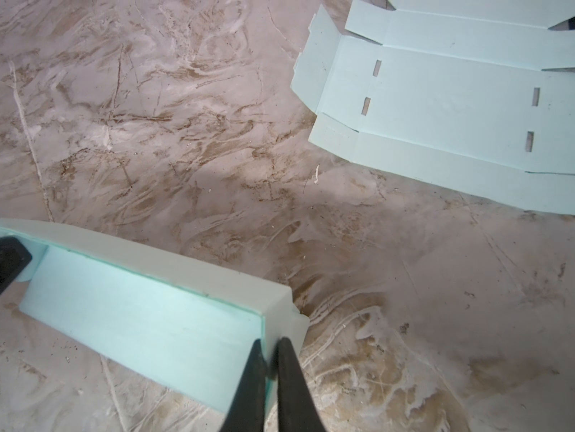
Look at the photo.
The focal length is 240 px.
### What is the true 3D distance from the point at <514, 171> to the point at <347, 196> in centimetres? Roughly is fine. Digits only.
14

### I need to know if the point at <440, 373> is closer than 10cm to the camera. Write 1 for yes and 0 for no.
0

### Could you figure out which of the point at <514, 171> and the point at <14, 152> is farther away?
point at <14, 152>

